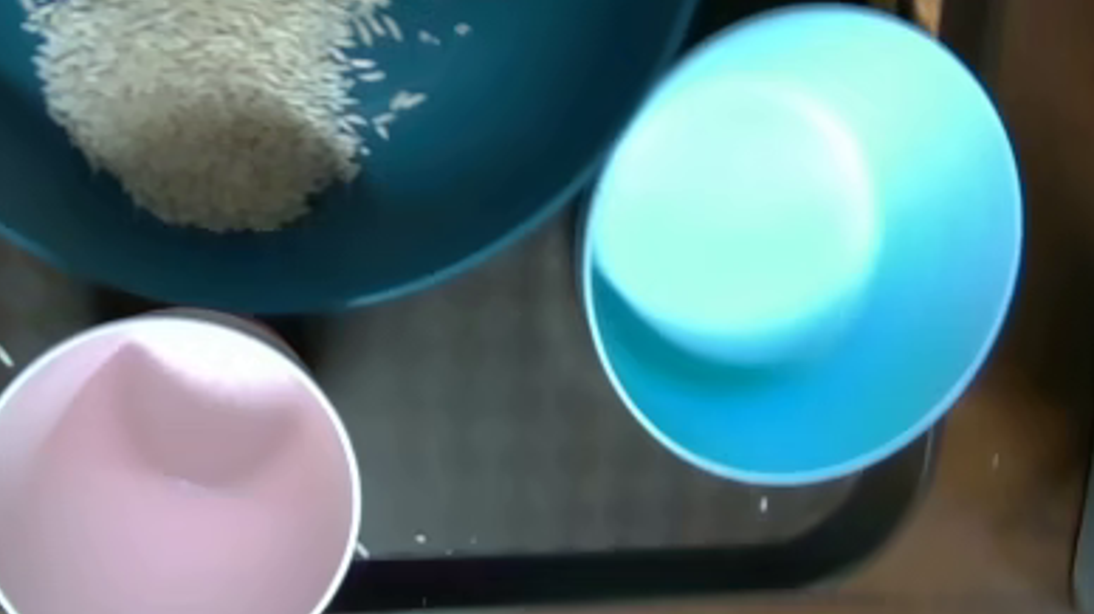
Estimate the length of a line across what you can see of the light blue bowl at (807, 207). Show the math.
Real span ≈ 11.8 cm
Opposite edges: (671, 446), (939, 45)
Apparent span = √((939 - 671)² + (446 - 45)²) = 482 px
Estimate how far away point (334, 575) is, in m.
0.188
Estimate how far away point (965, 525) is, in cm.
31.4
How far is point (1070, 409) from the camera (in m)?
0.310
